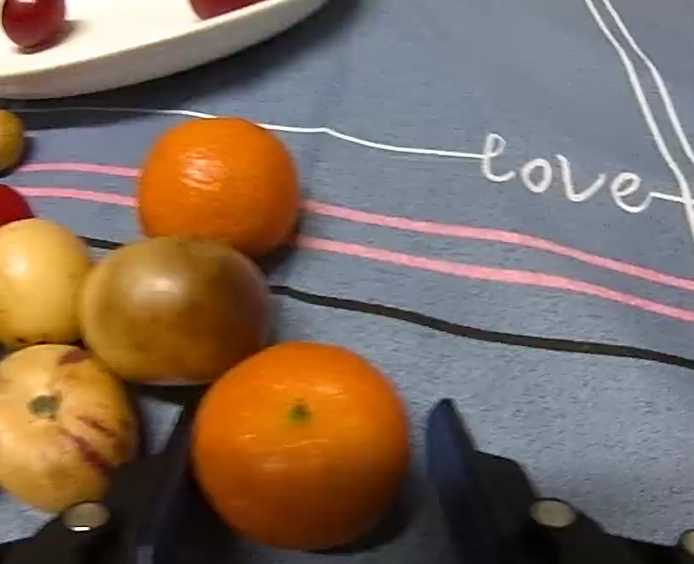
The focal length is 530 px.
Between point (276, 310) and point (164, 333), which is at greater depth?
Point (276, 310)
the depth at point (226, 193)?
Around 12.7 centimetres
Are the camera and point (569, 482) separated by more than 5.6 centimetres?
Yes
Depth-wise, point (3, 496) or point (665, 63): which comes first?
Point (3, 496)
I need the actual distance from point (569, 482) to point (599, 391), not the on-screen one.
Around 2.7 centimetres
